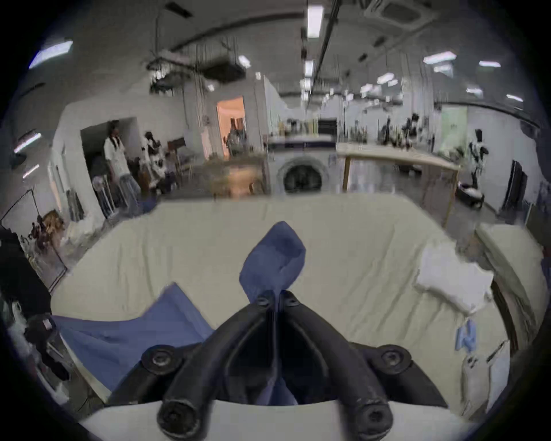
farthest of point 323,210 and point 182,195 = point 182,195
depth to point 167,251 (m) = 0.58
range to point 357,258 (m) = 0.47
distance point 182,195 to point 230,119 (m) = 4.19
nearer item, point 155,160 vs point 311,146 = point 311,146
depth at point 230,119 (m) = 5.49
